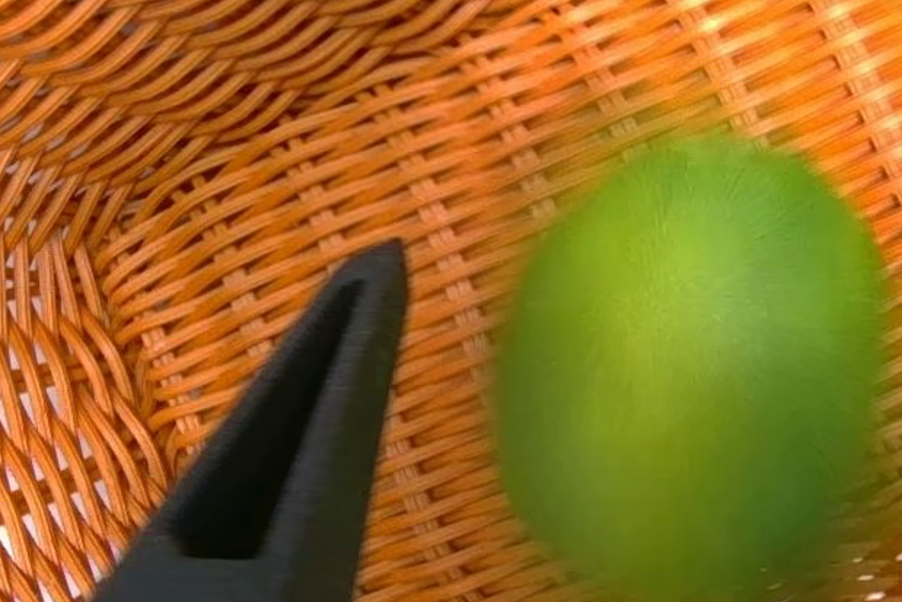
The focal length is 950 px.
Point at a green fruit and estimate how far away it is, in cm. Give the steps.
Pixel: (764, 337)
Opposite edges: (499, 357), (875, 388)
Size in pixels = sqrt((875 - 499)^2 + (388 - 357)^2) = 377 px
True size: about 7.4 cm
Depth = focal length * true size / size in pixels = 950 * 7.4 / 377 = 18.6 cm
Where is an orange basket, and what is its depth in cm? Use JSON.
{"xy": [162, 35], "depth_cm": 17.7}
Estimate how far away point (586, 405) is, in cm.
17.9
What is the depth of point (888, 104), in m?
0.184
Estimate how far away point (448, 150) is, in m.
0.202
